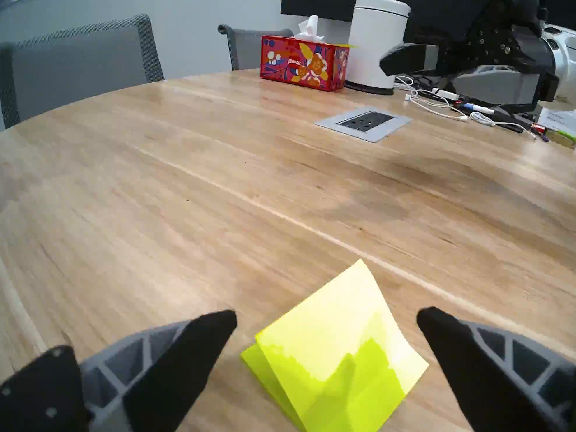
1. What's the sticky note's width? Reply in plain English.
Around 3.0 inches across.
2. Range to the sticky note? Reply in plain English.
5.3 inches, roughly.
